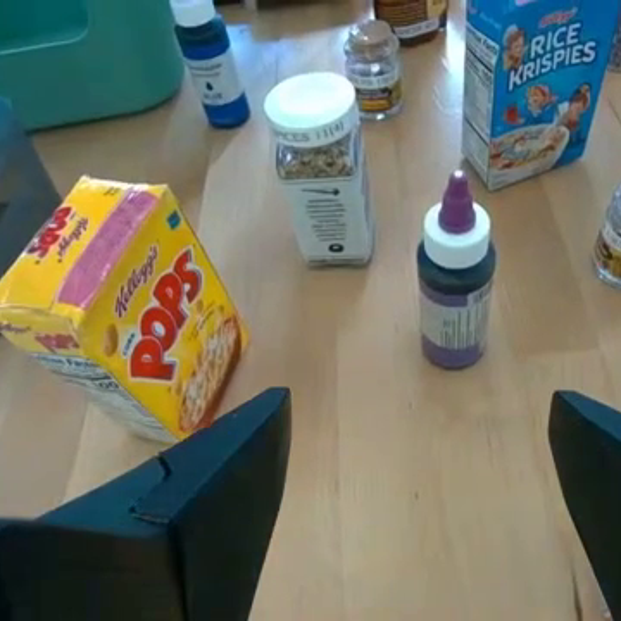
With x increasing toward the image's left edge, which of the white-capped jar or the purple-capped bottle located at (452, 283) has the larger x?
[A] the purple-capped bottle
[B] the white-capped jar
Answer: B
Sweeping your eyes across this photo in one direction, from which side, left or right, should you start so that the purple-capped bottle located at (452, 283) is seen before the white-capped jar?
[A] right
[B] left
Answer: A
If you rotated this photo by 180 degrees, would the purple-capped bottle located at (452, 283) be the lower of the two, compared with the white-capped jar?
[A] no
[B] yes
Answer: A
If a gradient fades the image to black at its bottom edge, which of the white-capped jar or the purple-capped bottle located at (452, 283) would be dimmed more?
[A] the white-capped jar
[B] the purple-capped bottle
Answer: B
